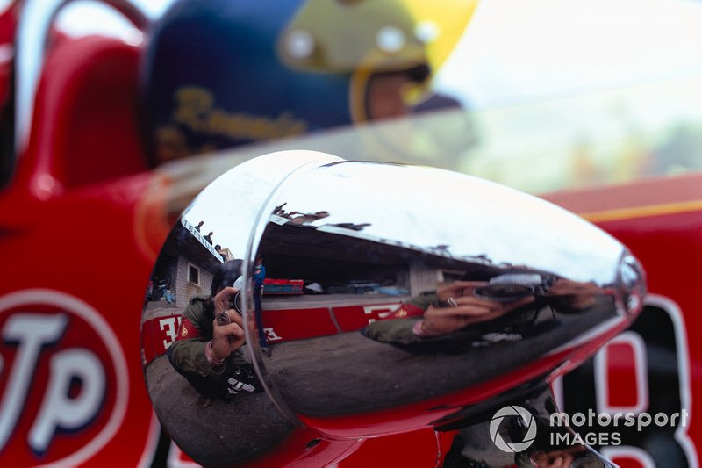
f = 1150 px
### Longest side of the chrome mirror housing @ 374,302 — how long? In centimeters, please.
It's about 18.0 cm long.

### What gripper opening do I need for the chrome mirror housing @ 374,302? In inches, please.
Close to 3.8 in.

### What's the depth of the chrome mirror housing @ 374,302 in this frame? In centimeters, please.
It's roughly 40.5 cm from the lens.

